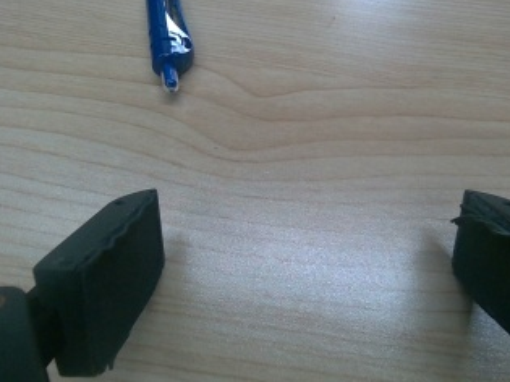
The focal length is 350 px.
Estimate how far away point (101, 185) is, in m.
0.113
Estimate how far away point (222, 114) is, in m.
0.127
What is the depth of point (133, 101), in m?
0.130
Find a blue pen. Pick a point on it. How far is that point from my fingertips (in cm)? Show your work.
Where the fingertips would meet: at (305, 208), depth ≈ 11.2 cm
Blue pen: at (170, 36), depth ≈ 13.5 cm
Ahead = object depth − fingertip depth = 13.5 − 11.2 = 2.3 cm
Right of the fingertips ≈ -5.0 cm
Down from the fingertips ≈ -6.5 cm
Total distance = √(ahead² + right² + down²) = √(2.3² + (-5.0)² + (-6.5)²) = 8.5 cm
